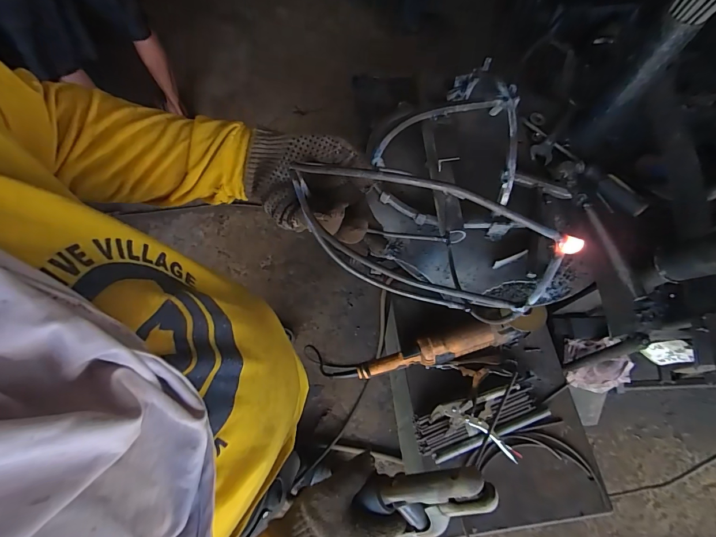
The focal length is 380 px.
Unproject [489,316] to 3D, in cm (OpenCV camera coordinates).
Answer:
(26.3, 9.6, 76.2)

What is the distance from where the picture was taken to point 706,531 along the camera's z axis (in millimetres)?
1084

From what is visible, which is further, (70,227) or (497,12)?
(497,12)

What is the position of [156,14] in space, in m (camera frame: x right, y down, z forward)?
(-1.100, -1.386, 2.070)

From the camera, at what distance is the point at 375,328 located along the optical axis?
4.388 feet

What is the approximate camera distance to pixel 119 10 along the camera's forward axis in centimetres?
116.7

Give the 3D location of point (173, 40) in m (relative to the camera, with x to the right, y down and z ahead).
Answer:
(-1.040, -1.283, 2.135)

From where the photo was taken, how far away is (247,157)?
376 mm

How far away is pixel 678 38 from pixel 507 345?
56.5 centimetres

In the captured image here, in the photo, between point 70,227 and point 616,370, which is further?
point 616,370

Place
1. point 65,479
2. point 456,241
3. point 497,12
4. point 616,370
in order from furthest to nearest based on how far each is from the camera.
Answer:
point 497,12, point 616,370, point 456,241, point 65,479

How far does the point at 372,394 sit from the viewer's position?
1243mm

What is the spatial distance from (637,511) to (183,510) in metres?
1.384

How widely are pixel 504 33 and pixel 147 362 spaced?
91.53 inches

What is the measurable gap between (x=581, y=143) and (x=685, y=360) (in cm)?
39.9

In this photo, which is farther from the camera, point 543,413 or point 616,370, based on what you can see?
point 616,370

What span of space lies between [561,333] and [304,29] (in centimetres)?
215.0

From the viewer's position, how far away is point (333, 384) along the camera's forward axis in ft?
4.127

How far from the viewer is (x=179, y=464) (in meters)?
0.233

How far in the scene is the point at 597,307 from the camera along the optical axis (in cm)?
103.9

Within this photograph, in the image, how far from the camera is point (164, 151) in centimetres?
35.4

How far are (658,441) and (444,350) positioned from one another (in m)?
0.961

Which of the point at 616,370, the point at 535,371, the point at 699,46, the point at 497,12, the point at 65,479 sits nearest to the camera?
the point at 65,479
